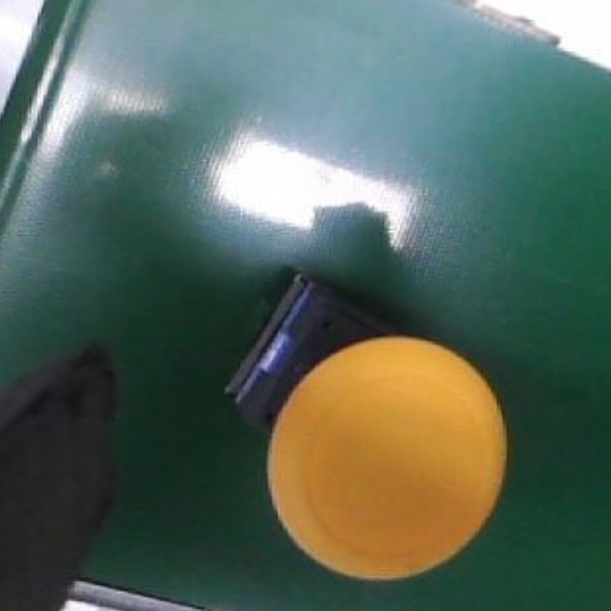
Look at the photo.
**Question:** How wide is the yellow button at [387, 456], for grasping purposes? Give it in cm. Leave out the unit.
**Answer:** 3.9

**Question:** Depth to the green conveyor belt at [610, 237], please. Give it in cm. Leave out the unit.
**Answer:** 24.0

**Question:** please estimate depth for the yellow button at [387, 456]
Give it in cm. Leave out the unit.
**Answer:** 16.3

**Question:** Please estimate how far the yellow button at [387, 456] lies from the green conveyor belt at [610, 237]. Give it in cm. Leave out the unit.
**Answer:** 10.0

